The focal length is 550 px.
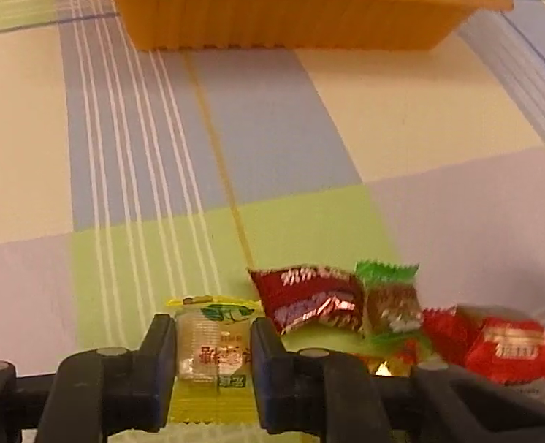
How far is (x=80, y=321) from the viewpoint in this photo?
8.33 inches

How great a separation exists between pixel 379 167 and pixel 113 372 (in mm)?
222

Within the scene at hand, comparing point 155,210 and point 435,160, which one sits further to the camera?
point 435,160

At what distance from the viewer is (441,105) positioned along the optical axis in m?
0.33

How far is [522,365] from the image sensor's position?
0.18m

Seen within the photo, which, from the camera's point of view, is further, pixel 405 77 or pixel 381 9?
pixel 405 77

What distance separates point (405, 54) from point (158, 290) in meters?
0.24

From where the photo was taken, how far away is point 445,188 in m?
0.29

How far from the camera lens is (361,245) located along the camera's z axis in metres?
0.26

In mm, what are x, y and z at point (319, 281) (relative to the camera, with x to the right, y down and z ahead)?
(19, 25, 224)

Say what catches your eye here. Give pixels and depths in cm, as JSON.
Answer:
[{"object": "orange tray", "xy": [289, 23], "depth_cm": 31.2}, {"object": "dark red packet", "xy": [307, 298], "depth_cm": 21.8}, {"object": "yellow-green candy packet", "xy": [214, 355], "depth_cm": 13.6}, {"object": "green-ended candy", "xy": [390, 304], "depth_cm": 22.4}, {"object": "bright red packet", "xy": [511, 351], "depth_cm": 18.5}]

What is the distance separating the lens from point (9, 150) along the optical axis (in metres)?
0.26

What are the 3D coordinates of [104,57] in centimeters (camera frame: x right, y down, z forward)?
(-10.1, -10.0, 31.2)

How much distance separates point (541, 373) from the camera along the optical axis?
18.2 cm

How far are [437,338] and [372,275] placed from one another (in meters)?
0.04

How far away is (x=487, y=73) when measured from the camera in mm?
367

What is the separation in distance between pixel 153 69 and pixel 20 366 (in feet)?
0.63

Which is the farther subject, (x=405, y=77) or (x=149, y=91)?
(x=405, y=77)
